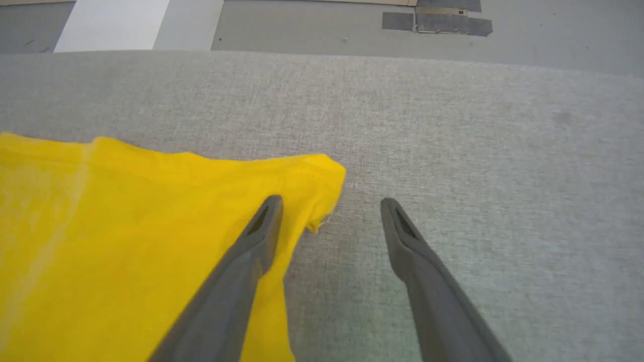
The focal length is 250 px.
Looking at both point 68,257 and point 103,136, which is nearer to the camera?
point 68,257

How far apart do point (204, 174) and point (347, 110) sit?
0.088 metres

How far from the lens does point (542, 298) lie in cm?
11.0

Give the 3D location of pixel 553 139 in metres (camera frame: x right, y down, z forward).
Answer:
(0.130, -0.023, 0.136)

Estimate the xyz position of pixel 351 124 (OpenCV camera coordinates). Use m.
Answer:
(0.017, -0.032, 0.143)

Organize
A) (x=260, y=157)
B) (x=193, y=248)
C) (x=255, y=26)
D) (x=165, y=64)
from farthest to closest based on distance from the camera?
(x=255, y=26)
(x=165, y=64)
(x=260, y=157)
(x=193, y=248)

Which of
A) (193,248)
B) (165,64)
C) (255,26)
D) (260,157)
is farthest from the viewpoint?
(255,26)

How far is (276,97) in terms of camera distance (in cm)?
15.2

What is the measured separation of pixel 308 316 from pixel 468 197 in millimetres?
97

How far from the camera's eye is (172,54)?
16.8 centimetres

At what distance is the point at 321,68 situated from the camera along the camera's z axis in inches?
6.23

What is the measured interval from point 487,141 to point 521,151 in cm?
1.9

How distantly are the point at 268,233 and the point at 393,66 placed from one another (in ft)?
0.431

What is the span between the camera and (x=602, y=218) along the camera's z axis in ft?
0.395

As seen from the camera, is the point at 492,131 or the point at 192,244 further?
the point at 492,131

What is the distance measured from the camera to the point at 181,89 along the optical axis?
157 millimetres

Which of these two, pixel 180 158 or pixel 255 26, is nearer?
pixel 180 158

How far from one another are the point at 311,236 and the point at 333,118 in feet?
0.224

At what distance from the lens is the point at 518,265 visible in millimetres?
115

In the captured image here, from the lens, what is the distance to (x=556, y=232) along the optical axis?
119 millimetres

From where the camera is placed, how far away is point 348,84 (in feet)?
0.503

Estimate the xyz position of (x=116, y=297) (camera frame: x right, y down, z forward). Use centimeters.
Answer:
(-9.2, 5.2, 10.8)

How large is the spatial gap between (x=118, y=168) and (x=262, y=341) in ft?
0.391
